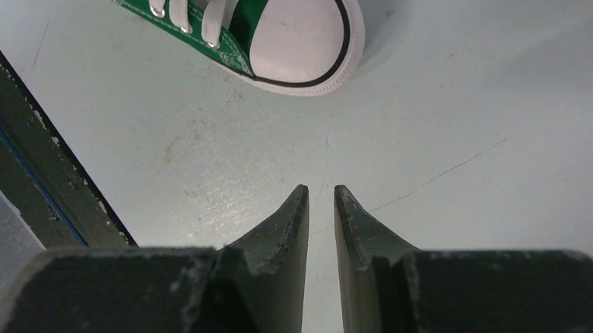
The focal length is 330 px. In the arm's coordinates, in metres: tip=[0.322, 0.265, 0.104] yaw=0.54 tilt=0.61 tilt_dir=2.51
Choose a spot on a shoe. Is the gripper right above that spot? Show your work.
Shoe: at (270, 20)
Where the gripper would land: (356, 134)
Gap right in the image ~ -0.041 m
Gap up in the image ~ 0.076 m
Image right, in the arm's axes = (cos(yaw), sin(yaw)) = (cos(0.54), sin(0.54)) = (0.858, 0.514)
Image up, in the arm's axes = (-sin(yaw), cos(yaw)) = (-0.514, 0.858)
Move = gap right * image right + gap up * image up = -0.041 * (0.858, 0.514) + 0.076 * (-0.514, 0.858) = (-0.074, 0.044) m
Target = tip + move = (0.322, 0.265) + (-0.074, 0.044) = (0.248, 0.309) m
Length of the move = sqrt((-0.074)**2 + 0.044**2) = 0.086 m
Lined up (within 0.02 m)? 0.086 >= 0.02, so no
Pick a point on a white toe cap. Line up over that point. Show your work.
White toe cap: at (297, 42)
Where the gripper would land: (356, 134)
Gap right in the image ~ -0.026 m
Gap up in the image ~ 0.065 m
Image right, in the arm's axes = (cos(yaw), sin(yaw)) = (cos(0.54), sin(0.54)) = (0.858, 0.514)
Image up, in the arm's axes = (-sin(yaw), cos(yaw)) = (-0.514, 0.858)
Move = gap right * image right + gap up * image up = -0.026 * (0.858, 0.514) + 0.065 * (-0.514, 0.858) = (-0.056, 0.042) m
Target = tip + move = (0.322, 0.265) + (-0.056, 0.042) = (0.266, 0.307) m
Length of the move = sqrt((-0.056)**2 + 0.042**2) = 0.070 m
Lined up before moving (within 0.02 m)? 0.070 >= 0.02, so no
